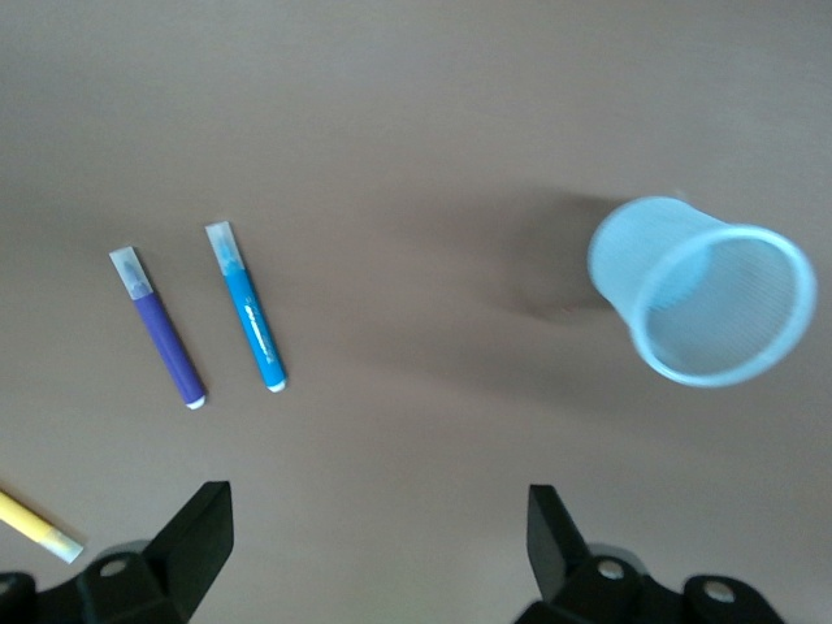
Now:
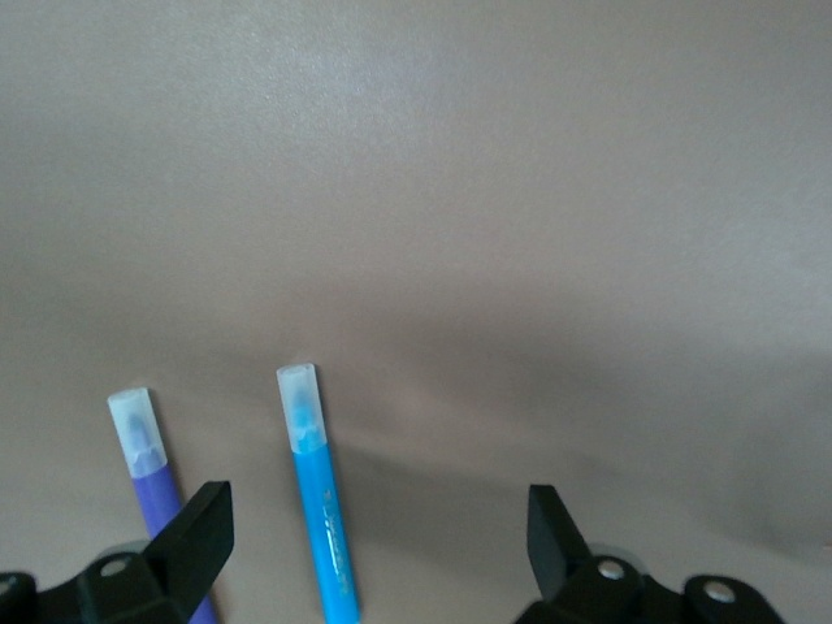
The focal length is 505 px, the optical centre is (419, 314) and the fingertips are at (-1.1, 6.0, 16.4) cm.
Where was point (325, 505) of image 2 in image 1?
[249, 306]
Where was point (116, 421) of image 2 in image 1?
[116, 266]
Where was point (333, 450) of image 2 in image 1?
[248, 272]
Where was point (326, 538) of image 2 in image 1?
[253, 327]
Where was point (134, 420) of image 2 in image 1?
[127, 265]
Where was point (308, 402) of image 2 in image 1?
[227, 244]
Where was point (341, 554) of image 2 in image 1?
[265, 337]
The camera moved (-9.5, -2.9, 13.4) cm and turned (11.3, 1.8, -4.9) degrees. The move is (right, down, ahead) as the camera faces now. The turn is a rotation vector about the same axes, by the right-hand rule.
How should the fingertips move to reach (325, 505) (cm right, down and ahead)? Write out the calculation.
Match in image 1: (249, 306)
Lens distortion: small
Corrected for the turn = (249, 306) rotated by (-11.3, -1.8, 4.9) degrees = (226, 391)
Parallax in y = 391 - 505 = -114 px
Pixels from centre = 391 - 314 = 77 px
Depth = (focal length * move down - pixels from centre * move ahead) / parallax = (505 * (-2.9) - 77 * 13.4) / (-114) = (-1464.5 - 1031.8) / (-114) = -2496.3 / (-114) = 21.9 cm
Right of the camera = (x - centre x) * depth / focal length = (325 - 419) * 21.9 / 505 = -4.1 cm
Down from the camera = (y - centre y) * depth / focal length = (505 - 314) * 21.9 / 505 = 8.3 cm
Offset = (right, down, depth) - fingertips = (-4.1, 8.3, 21.9) - (-1.1, 6.0, 16.4) = (-3.0, 2.3, 5.5) cm
Between the fingers? no
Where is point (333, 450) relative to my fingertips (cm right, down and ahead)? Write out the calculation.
Match in image 1: (248, 272)
Lens distortion: small
Corrected for the turn = (248, 272) rotated by (-11.3, -1.8, 4.9) degrees = (230, 357)
Parallax in x = 230 - 333 = -103 px
Pixels from centre = 230 - 419 = -189 px
Depth = (focal length * move right - pixels from centre * move ahead) / parallax = (505 * (-9.5) - (-189) * 13.4) / (-103) = (-4797.5 - (-2532.6)) / (-103) = -2264.9 / (-103) = 22.0 cm
Right of the camera = (x - centre x) * depth / focal length = (333 - 419) * 22.0 / 505 = -3.7 cm
Down from the camera = (y - centre y) * depth / focal length = (450 - 314) * 22.0 / 505 = 5.9 cm
Offset = (right, down, depth) - fingertips = (-3.7, 5.9, 22.0) - (-1.1, 6.0, 16.4) = (-2.6, -0.1, 5.6) cm
Between the fingers? no
